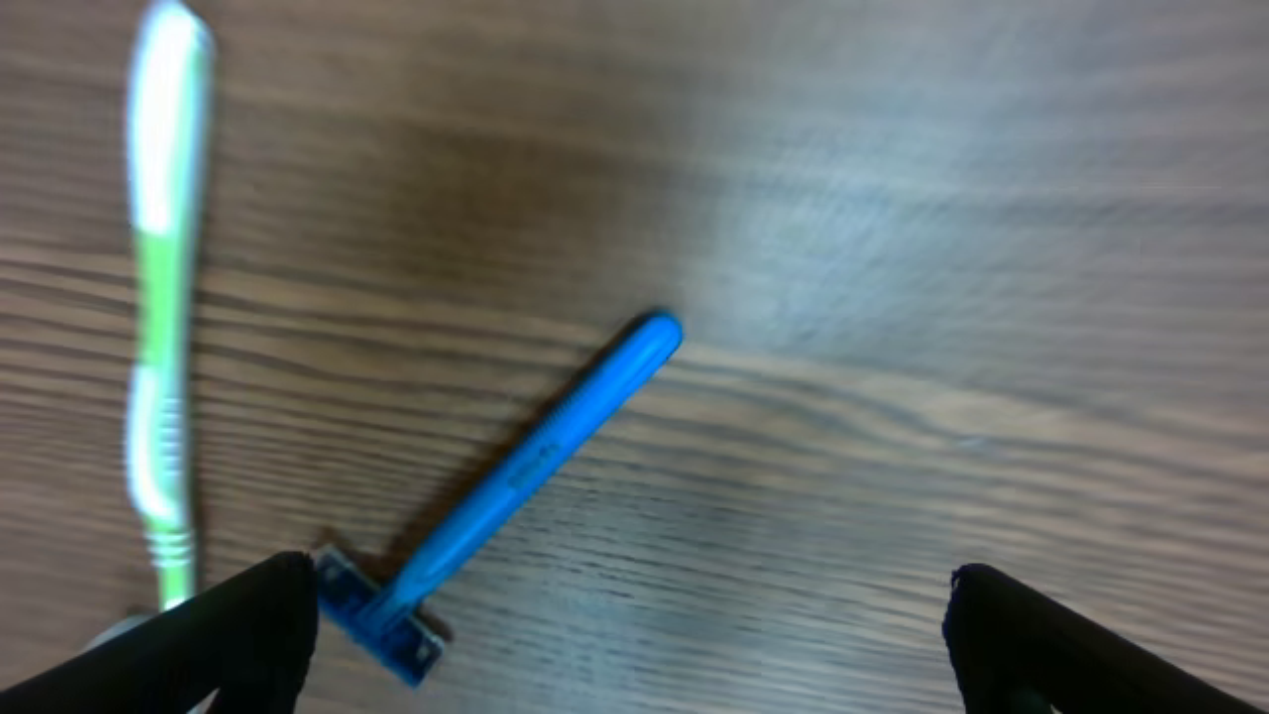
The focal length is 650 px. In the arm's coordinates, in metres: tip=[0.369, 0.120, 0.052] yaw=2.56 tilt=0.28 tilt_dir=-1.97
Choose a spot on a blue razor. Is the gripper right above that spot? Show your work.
Blue razor: pixel (371, 611)
Where the gripper would land: (645, 448)
Offset right in the image ~ -0.066 m
Offset up in the image ~ -0.038 m
Image right, in the arm's axes = (cos(yaw), sin(yaw)) = (cos(2.56), sin(2.56)) = (-0.836, 0.549)
Image up, in the arm's axes = (-sin(yaw), cos(yaw)) = (-0.549, -0.836)
Move = offset right * image right + offset up * image up = -0.066 * (-0.836, 0.549) + (-0.038) * (-0.549, -0.836) = (0.076, -0.004) m
New position = tip + move = (0.369, 0.120) + (0.076, -0.004) = (0.445, 0.116) m
Distance to move = sqrt(0.076**2 + (-0.004)**2) = 0.076 m
Lined up (within 0.02 m)? 0.076 >= 0.02, so no
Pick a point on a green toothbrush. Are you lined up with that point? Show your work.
Green toothbrush: pixel (169, 96)
Where the gripper would land: (645, 448)
Offset right in the image ~ -0.106 m
Offset up in the image ~ 0.081 m
Image right, in the arm's axes = (cos(yaw), sin(yaw)) = (cos(2.56), sin(2.56)) = (-0.836, 0.549)
Image up, in the arm's axes = (-sin(yaw), cos(yaw)) = (-0.549, -0.836)
Move = offset right * image right + offset up * image up = -0.106 * (-0.836, 0.549) + 0.081 * (-0.549, -0.836) = (0.044, -0.126) m
New position = tip + move = (0.369, 0.120) + (0.044, -0.126) = (0.413, -0.006) m
Distance to move = sqrt(0.044**2 + (-0.126)**2) = 0.133 m
Lined up (within 0.02 m)? 0.133 >= 0.02, so no
